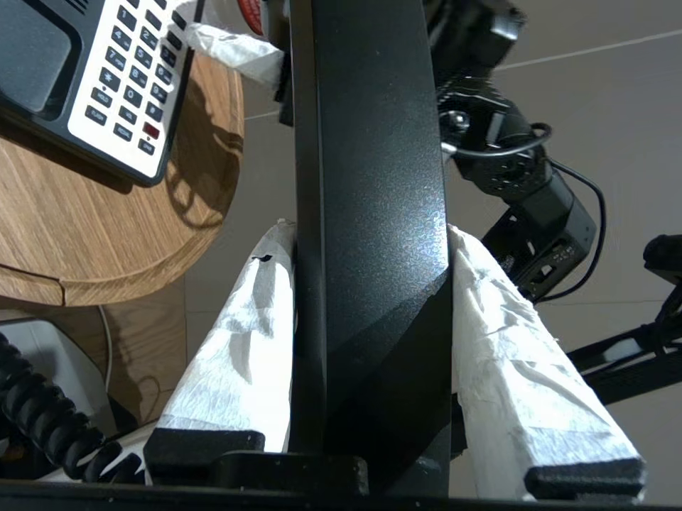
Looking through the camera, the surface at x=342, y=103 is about 10 cm away.
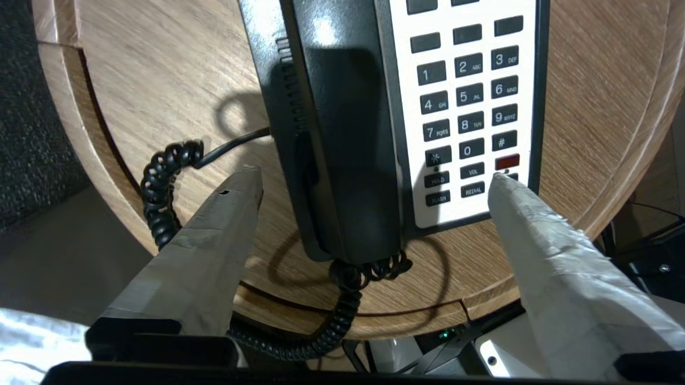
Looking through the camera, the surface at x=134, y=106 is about 21 cm away.
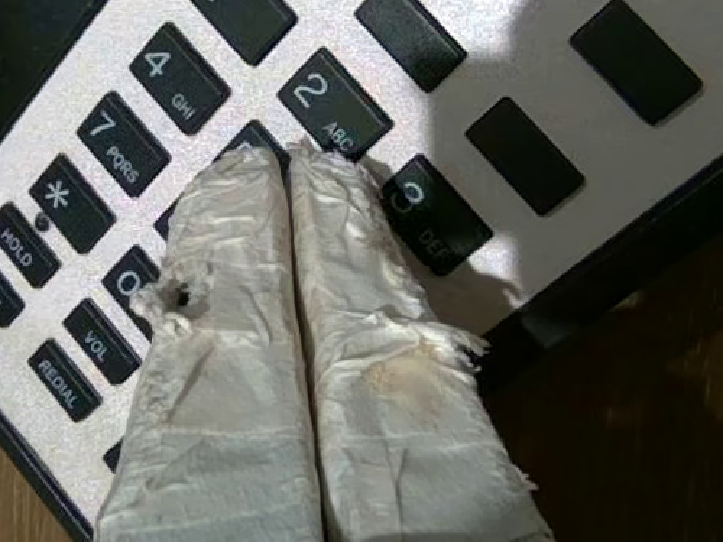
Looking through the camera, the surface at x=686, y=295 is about 16 cm away.
